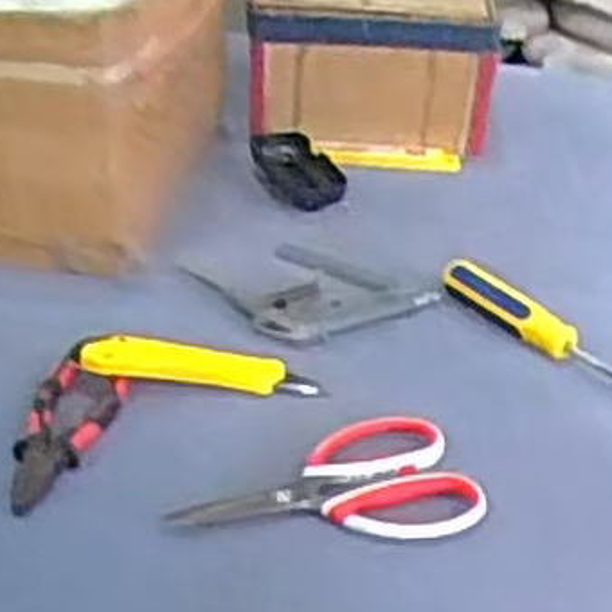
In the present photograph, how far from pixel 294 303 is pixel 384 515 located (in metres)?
0.24

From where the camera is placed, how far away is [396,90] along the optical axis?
1.22 m

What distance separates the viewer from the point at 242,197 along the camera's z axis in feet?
3.53

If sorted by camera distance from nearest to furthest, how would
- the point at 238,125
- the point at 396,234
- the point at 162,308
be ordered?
the point at 162,308 → the point at 396,234 → the point at 238,125

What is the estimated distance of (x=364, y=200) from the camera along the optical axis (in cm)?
114.3

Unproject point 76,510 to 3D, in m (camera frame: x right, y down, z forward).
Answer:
(-0.132, 0.117, 0.751)

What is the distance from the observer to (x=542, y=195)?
1.13m

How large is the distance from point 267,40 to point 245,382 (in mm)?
405

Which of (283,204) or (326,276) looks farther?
(283,204)

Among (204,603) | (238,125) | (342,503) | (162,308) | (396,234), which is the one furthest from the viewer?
(238,125)

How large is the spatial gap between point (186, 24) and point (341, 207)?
0.19 m

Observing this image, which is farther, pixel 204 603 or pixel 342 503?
pixel 342 503

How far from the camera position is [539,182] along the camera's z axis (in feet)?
3.76

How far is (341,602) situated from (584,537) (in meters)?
0.17

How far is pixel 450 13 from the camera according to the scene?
1205 millimetres

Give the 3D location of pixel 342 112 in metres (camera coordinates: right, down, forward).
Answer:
(0.034, -0.179, 1.259)

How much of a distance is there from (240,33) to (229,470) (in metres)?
0.82

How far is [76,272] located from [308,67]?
1.056 ft

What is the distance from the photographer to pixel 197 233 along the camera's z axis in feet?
3.32

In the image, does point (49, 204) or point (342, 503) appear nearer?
point (342, 503)

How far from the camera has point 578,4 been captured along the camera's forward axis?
206.3cm

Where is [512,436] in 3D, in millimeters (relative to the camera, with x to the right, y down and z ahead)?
(133, 84, 849)

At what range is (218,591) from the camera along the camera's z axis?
27.47 inches
